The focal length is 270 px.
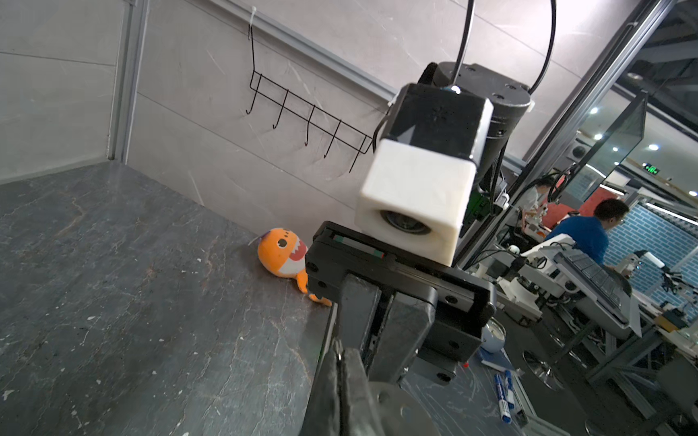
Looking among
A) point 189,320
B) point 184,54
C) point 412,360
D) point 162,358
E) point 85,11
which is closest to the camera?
point 412,360

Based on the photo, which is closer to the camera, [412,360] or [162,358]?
[412,360]

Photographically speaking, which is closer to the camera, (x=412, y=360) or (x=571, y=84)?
(x=412, y=360)

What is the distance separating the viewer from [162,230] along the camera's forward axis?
0.616 meters

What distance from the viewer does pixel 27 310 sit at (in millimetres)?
377

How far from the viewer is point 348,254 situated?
148 mm

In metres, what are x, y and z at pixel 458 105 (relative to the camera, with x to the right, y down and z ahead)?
(0.035, -0.034, 0.087)

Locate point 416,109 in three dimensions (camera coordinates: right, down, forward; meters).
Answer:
(0.022, -0.033, 0.088)

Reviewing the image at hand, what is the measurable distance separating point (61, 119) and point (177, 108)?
0.240 m

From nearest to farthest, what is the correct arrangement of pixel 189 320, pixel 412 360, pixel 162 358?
pixel 412 360 → pixel 162 358 → pixel 189 320

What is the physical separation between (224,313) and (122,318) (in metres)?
0.156

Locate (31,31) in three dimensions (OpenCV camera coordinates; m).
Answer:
(-0.596, -0.326, 0.484)

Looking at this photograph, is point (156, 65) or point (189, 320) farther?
point (156, 65)

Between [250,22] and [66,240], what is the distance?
0.564 meters

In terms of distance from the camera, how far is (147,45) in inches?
26.76

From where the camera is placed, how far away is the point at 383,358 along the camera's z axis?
0.118 metres

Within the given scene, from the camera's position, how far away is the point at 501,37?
600 millimetres

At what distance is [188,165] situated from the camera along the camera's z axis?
79.2 centimetres

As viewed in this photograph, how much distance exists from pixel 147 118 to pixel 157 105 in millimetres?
52

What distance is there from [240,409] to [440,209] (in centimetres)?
47.0

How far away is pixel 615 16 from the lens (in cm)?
56.6

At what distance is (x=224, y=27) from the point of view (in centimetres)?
64.7

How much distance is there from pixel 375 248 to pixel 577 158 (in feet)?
2.305
